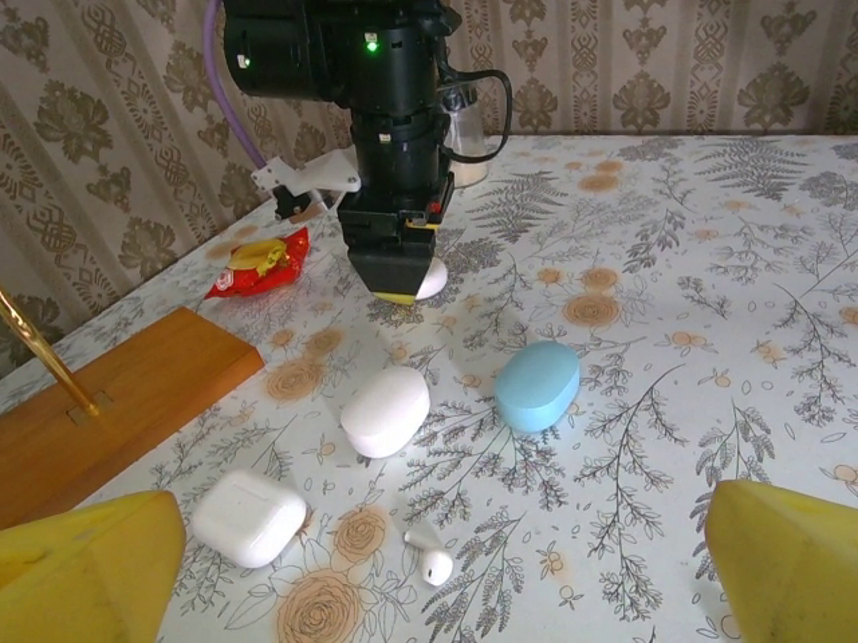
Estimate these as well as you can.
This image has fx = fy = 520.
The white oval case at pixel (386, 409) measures 4 cm across.
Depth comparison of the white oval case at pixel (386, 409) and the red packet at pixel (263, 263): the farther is the red packet.
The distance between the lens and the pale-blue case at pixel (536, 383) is 29 cm.
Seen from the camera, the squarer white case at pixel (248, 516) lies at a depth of 26 cm.
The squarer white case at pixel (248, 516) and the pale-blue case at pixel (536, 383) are 17 cm apart.
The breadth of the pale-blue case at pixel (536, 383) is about 6 cm.
